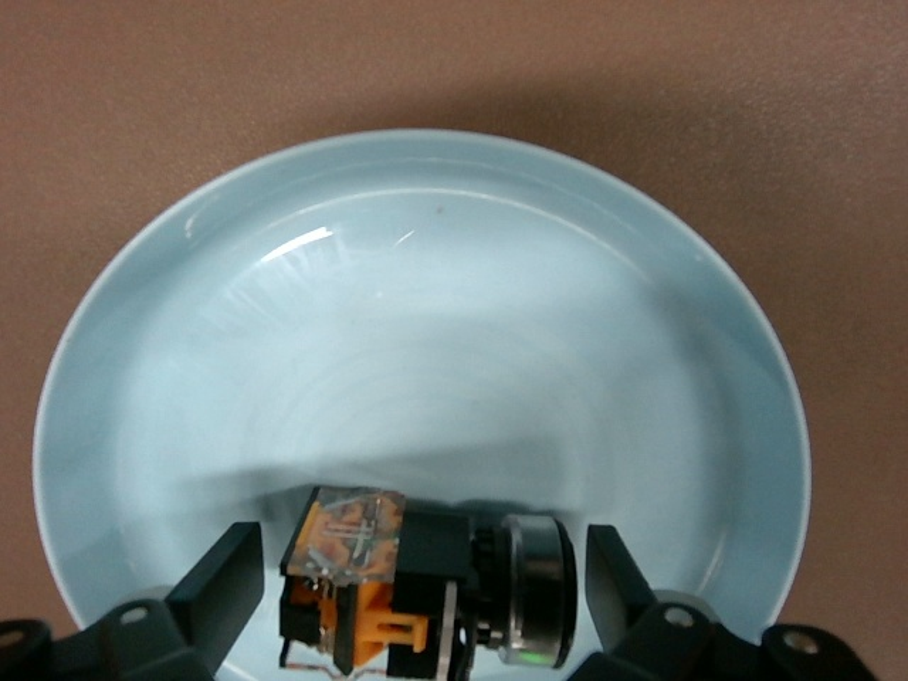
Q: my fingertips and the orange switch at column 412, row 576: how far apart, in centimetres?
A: 5cm
